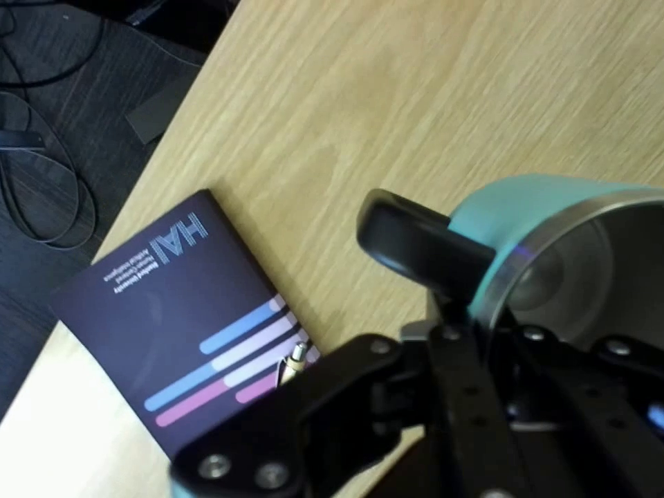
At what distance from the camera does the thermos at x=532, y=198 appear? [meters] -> 0.156
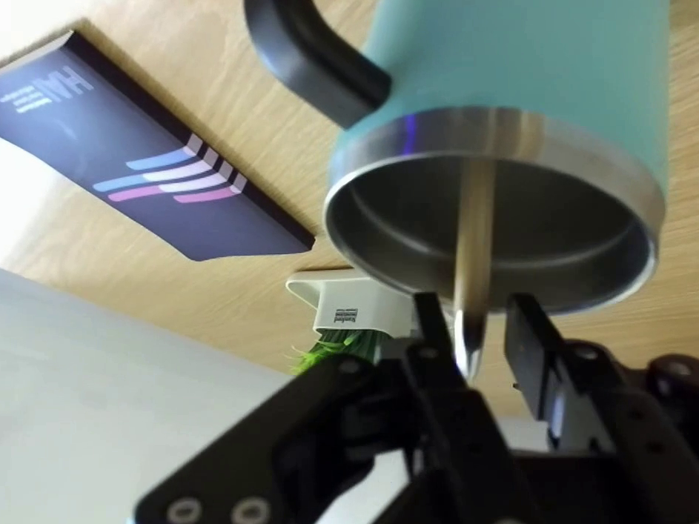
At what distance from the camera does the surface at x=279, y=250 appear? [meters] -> 0.445
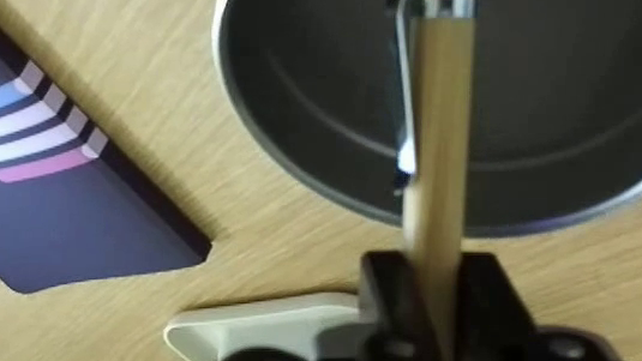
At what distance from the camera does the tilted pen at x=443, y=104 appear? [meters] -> 0.151
